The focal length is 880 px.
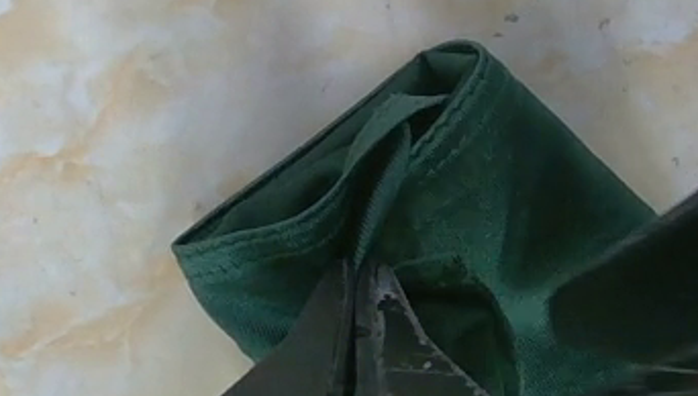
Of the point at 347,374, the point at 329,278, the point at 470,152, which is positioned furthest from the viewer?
the point at 470,152

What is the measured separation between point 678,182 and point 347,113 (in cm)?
7.9

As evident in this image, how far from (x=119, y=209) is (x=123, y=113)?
0.062ft

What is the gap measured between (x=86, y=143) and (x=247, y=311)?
48 mm

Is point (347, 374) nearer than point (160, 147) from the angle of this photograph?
Yes

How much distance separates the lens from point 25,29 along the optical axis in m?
0.170

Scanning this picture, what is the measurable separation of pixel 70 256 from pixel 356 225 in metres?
0.060

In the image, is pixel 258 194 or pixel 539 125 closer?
pixel 258 194

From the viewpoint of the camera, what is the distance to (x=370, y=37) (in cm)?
18.5

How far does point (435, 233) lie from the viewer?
0.162 meters

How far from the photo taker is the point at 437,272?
0.508 ft

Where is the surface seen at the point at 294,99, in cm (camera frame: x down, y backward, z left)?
(-2.0, -18.2, 1.1)

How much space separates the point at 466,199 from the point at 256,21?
0.057 metres

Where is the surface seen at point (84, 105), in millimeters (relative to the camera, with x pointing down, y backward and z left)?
(-18, -173, 52)

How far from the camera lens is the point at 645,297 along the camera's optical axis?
152 mm

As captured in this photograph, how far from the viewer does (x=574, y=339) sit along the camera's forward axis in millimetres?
164

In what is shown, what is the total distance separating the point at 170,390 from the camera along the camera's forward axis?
0.176 meters

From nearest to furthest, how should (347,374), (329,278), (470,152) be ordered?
(347,374) → (329,278) → (470,152)

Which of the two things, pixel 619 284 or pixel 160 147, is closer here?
pixel 619 284

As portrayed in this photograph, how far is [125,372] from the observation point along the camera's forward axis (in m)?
0.175

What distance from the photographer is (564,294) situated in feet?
0.527

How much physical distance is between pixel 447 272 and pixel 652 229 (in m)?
0.035

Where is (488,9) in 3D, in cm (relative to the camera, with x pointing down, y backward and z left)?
(-4.1, -19.1, -3.0)
